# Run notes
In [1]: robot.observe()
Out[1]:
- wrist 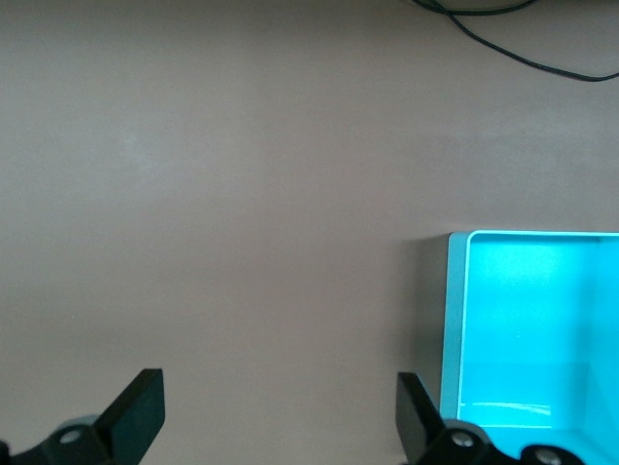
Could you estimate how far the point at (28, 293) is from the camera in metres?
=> 0.610
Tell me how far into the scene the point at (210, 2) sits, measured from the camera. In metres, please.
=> 0.567
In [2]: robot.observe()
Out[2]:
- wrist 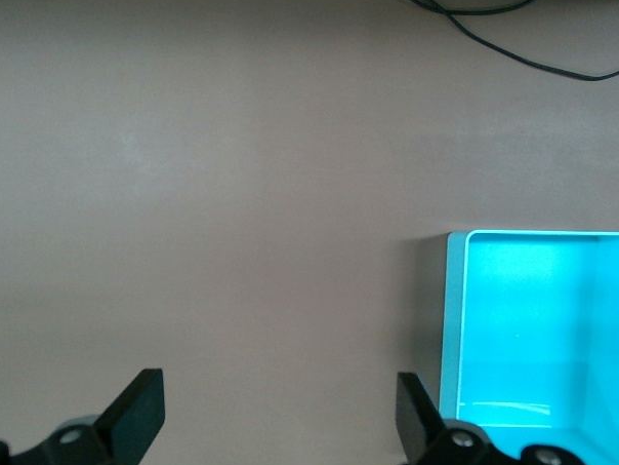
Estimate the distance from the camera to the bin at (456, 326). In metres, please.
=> 0.518
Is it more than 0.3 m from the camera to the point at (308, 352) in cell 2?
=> Yes.
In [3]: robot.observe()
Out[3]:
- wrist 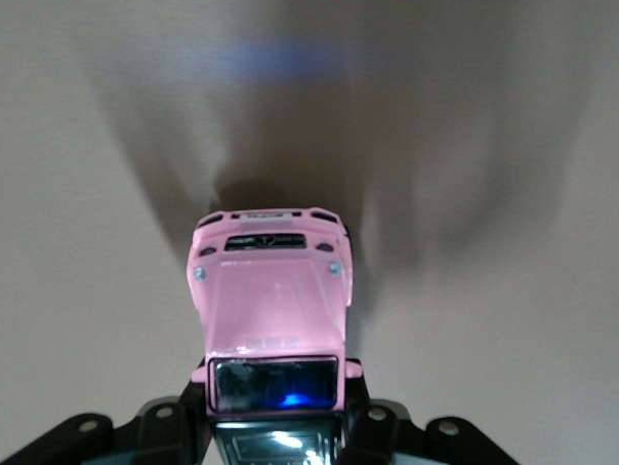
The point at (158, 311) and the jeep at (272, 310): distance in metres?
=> 0.072
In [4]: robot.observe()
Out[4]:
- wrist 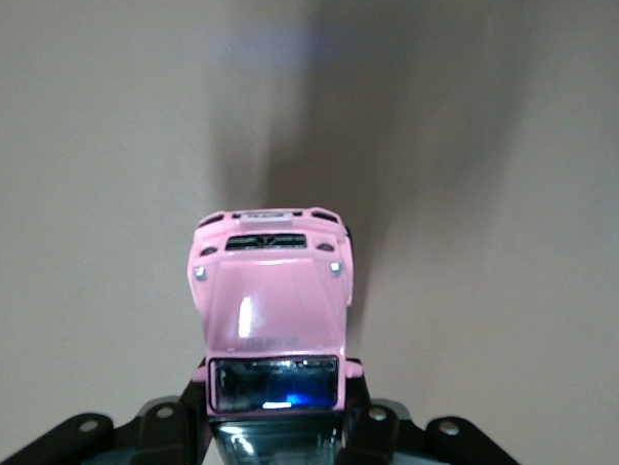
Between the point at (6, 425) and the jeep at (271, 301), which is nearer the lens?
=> jeep at (271, 301)
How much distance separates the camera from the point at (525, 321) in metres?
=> 0.226
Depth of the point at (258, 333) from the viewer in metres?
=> 0.123
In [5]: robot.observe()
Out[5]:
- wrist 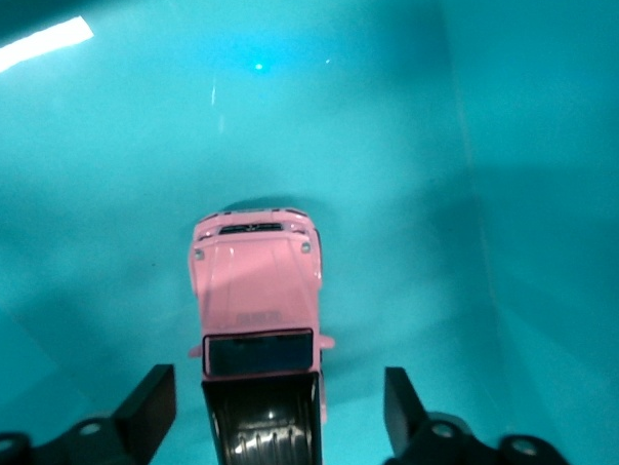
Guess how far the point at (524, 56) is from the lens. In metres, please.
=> 0.123
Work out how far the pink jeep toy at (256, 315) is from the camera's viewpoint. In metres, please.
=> 0.151
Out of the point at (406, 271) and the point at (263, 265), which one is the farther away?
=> point at (406, 271)
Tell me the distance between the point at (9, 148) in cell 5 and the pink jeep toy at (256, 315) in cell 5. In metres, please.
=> 0.113
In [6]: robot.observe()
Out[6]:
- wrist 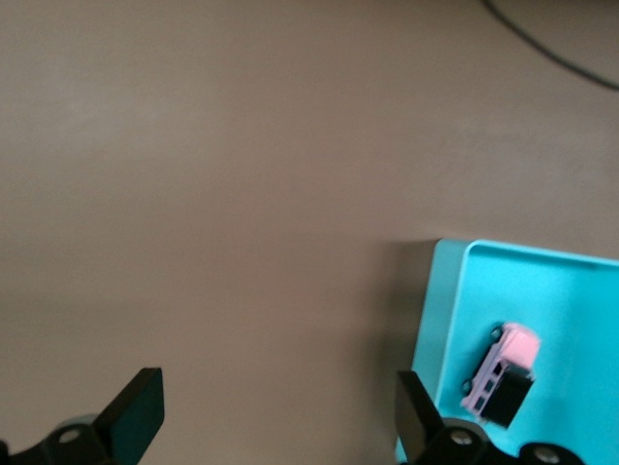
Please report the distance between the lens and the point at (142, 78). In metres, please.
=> 0.457
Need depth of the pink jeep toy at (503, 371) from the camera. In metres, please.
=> 0.485
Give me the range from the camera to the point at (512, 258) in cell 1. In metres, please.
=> 0.584
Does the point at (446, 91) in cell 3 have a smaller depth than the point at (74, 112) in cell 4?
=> Yes.
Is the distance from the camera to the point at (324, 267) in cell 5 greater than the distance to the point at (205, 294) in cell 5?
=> Yes.
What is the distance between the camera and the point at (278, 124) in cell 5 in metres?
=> 0.155
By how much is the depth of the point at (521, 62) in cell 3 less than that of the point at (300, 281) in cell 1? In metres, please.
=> 0.488
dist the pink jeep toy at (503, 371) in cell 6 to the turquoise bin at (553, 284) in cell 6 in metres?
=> 0.138
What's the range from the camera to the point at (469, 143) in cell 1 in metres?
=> 0.573
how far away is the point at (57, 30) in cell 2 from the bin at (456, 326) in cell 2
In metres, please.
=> 0.702
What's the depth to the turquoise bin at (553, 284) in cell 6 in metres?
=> 0.523
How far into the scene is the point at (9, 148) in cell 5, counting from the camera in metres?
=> 0.149
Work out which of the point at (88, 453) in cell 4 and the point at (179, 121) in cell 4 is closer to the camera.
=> point at (88, 453) in cell 4
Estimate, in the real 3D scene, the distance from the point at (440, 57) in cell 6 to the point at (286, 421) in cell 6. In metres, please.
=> 0.497
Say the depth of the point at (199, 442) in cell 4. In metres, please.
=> 0.127
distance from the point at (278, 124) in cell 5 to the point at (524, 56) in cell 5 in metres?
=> 0.086
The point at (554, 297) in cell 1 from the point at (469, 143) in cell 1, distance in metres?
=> 0.263
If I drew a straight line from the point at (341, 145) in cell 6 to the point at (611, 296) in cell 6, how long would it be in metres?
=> 0.397
